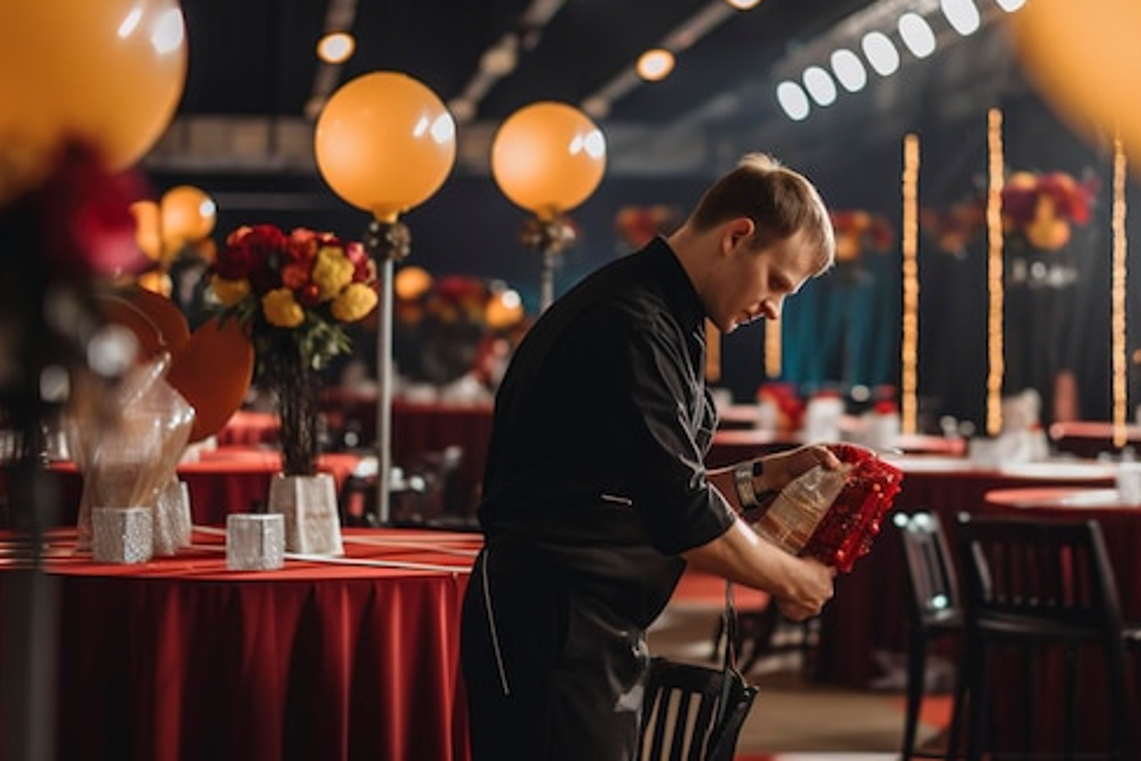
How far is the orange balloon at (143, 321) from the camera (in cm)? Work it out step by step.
Opposite edges: (121, 287), (178, 358)
Actual size: about 21.6 cm
Size in the image = sqrt((178 - 121)^2 + (358 - 287)^2) = 91 px
Focal length: about 2000 px
Distance = focal length * actual size / size in the image = 2000 * 21.6 / 91 = 474.7 cm
